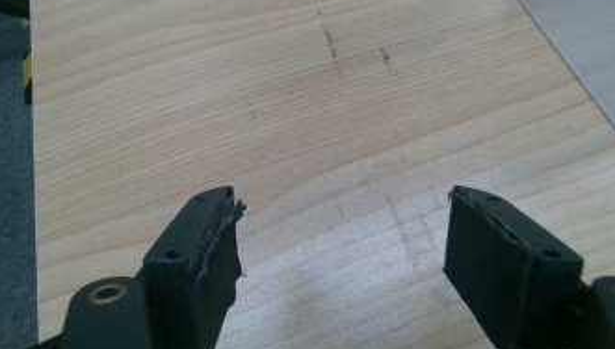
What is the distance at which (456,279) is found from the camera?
10.4 cm

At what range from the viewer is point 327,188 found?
16.1 centimetres

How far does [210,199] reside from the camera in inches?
3.69

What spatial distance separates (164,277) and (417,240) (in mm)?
102

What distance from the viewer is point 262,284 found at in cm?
14.9

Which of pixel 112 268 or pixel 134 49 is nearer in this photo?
pixel 112 268

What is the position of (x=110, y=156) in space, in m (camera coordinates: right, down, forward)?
(-0.090, -0.008, 0.183)

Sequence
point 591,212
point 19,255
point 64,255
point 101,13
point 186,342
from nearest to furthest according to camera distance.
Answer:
1. point 186,342
2. point 591,212
3. point 64,255
4. point 101,13
5. point 19,255

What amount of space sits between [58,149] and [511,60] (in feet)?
0.682

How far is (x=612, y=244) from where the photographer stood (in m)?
0.137

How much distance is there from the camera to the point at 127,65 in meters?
0.203

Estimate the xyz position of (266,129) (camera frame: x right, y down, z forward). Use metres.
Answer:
(-0.018, -0.020, 0.176)

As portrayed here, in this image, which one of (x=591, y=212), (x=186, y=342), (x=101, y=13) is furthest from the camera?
(x=101, y=13)

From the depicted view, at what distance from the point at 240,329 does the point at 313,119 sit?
0.090 m

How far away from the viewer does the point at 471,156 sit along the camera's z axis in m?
0.157

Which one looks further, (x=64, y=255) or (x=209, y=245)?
(x=64, y=255)

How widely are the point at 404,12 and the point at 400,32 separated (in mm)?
12

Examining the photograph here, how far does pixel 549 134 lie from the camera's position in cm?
15.6

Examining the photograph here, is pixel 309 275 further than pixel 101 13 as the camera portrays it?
No

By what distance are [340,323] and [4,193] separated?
1075 millimetres

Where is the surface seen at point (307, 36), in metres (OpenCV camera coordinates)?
(0.000, -0.065, 0.193)

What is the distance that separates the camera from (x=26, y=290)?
0.829 m

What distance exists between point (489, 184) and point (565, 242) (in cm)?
3.2
